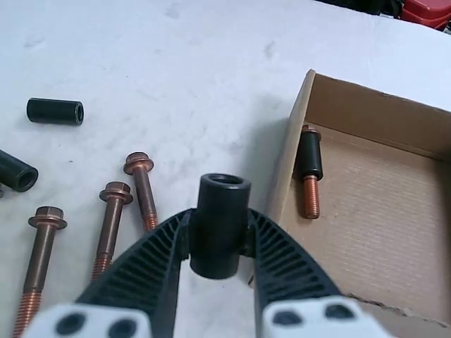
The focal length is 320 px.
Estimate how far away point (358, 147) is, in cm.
26.8
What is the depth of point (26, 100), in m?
0.255
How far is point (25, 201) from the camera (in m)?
0.209
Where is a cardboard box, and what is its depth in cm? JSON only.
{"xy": [394, 120], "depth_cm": 24.5}
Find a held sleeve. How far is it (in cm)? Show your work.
Pixel: (222, 198)
Edges: (218, 279), (219, 173)
Size in the image = sqrt((219 - 218)^2 + (279 - 173)^2) = 106 px
True size: about 4.2 cm
Distance from the camera = focal length * true size / size in the image = 320 * 4.2 / 106 = 12.7 cm
